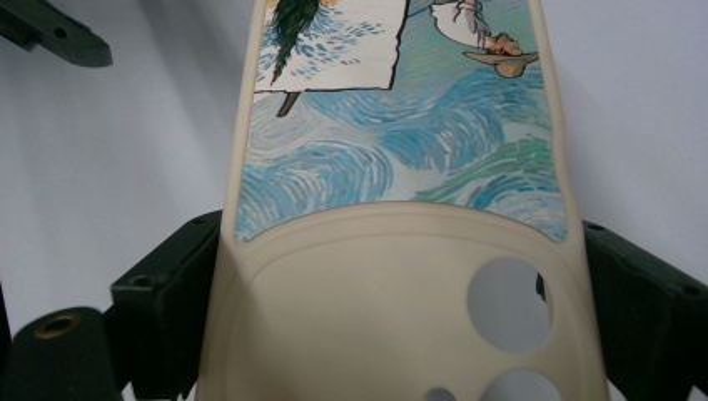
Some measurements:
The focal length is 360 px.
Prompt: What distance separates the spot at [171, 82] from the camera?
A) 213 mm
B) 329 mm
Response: A

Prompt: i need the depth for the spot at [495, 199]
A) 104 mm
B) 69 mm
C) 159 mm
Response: B

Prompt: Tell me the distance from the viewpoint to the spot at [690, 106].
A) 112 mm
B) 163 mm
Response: B

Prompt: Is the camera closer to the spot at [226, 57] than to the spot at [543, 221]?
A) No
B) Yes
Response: A

